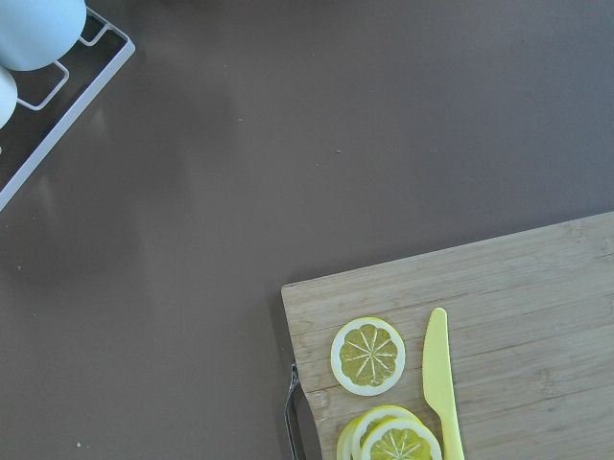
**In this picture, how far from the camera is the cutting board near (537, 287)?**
36.2 cm.

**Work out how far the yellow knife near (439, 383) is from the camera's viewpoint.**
34.6 cm.

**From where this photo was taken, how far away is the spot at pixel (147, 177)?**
39.0 cm.

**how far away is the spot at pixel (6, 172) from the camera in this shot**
38.7 cm.

